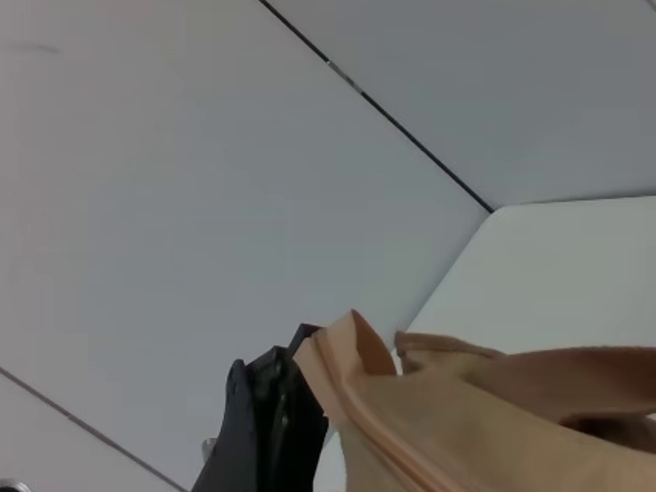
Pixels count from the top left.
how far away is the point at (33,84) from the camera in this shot 83cm
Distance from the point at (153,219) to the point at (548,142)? 36cm
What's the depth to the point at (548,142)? 77cm
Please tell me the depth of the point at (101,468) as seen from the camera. 85cm
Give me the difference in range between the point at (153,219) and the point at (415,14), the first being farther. 12cm
